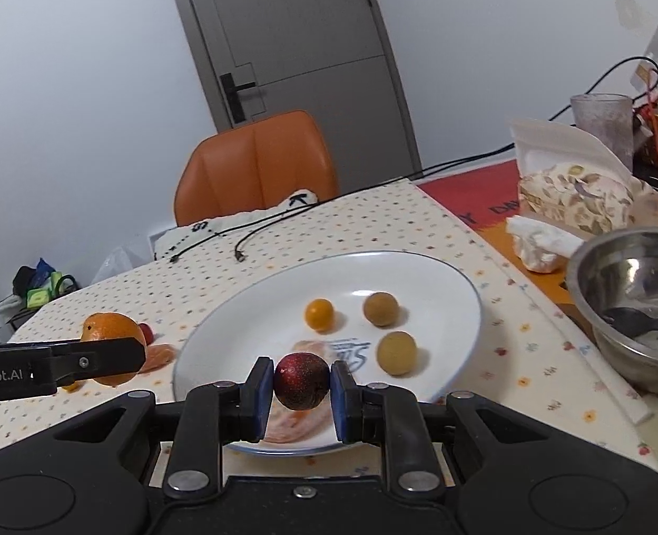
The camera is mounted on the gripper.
[request] is the spot at pixel <216, 3> behind the spot at pixel <145, 173> depth-wise
Format: JSON
[reply] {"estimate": false}
[request] Which is nearer in depth, the spot at pixel <191, 207> or the spot at pixel <624, 330>? Format: JSON
[reply] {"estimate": "spot at pixel <624, 330>"}
[request] Depth of the spot at pixel <468, 49> from the viewer, in cm? Format: JSON
[reply] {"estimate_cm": 105}
[request] what is distance of the spot at pixel <204, 208> to the camera
In cm, please. Format: JSON
[reply] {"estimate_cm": 104}
[request] Please verify whether the lens is less than 70 cm from the spot at pixel <150, 107>. Format: JSON
[reply] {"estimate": false}
[request] how far away is the spot at pixel <150, 107> from the spot at pixel <191, 207>
In cm, please. Format: JSON
[reply] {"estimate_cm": 92}
